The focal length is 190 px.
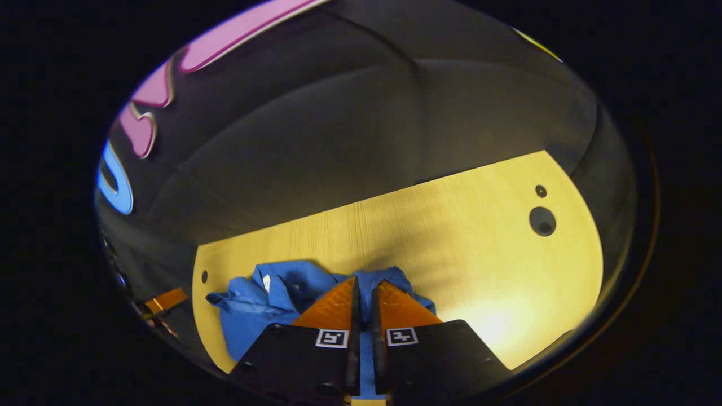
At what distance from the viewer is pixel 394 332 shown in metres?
0.061

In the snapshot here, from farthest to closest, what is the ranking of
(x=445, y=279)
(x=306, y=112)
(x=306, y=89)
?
(x=445, y=279), (x=306, y=112), (x=306, y=89)

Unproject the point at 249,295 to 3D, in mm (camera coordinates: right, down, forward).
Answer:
(-206, 181, 243)

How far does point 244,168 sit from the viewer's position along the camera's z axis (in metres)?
0.197

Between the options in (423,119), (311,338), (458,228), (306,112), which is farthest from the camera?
(458,228)

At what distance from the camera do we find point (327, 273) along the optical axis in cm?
26.0

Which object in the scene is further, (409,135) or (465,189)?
(465,189)

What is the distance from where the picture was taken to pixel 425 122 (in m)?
0.176

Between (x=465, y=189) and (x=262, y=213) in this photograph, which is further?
(x=262, y=213)

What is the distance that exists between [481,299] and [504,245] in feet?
0.301

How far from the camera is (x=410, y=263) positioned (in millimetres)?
233

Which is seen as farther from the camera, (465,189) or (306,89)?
(465,189)

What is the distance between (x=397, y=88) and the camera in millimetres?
133

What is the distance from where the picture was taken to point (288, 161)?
204 millimetres

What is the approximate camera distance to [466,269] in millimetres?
198

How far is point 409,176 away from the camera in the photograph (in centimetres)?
27.1

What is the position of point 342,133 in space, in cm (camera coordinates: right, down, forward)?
(-2.1, -9.1, 18.0)

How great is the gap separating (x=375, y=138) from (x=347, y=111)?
52 millimetres

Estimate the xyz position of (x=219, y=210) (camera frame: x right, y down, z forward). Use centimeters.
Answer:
(-28.0, 0.7, 27.3)

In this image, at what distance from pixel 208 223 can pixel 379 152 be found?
412mm

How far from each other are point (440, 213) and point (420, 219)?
3.2 cm

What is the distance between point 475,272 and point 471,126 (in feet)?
0.712

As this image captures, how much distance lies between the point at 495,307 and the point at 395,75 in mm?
319
